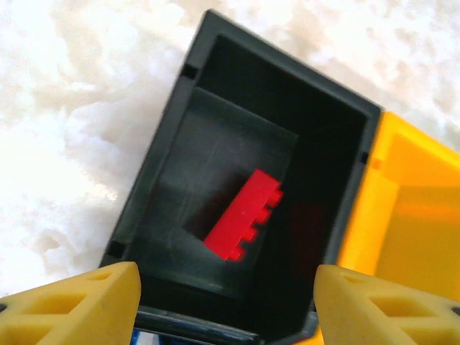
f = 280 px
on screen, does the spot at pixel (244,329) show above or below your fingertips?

below

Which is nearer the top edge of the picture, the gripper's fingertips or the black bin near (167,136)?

the black bin near (167,136)

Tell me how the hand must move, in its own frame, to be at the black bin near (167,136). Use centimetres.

left by 2.8 cm, up by 2.9 cm, forward by 5.8 cm

